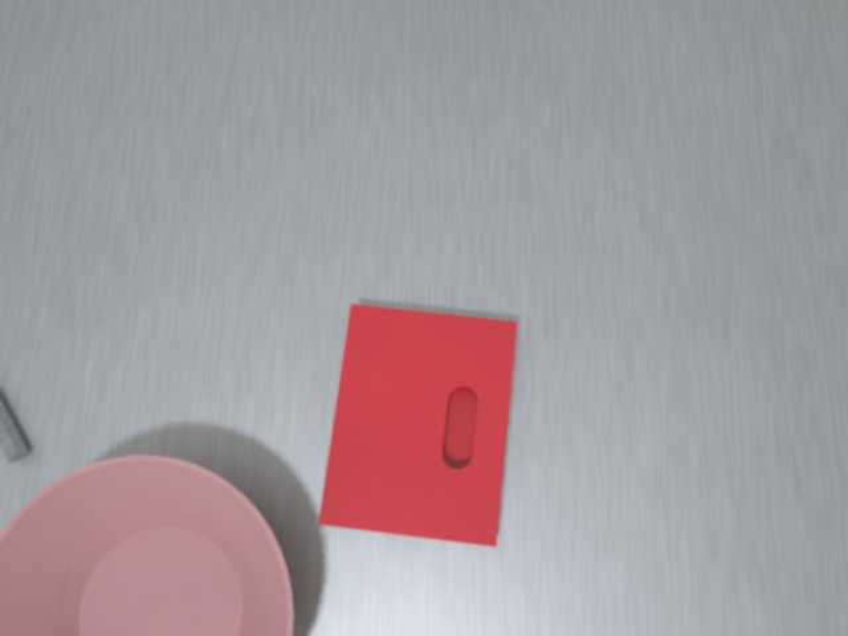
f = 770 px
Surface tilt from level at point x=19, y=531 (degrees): 56°
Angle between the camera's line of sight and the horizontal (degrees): 76°
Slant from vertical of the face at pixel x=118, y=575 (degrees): 90°
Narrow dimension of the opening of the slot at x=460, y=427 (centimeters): 1 cm
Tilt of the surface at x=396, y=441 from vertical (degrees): 90°
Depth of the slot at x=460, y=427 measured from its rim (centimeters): 1 cm
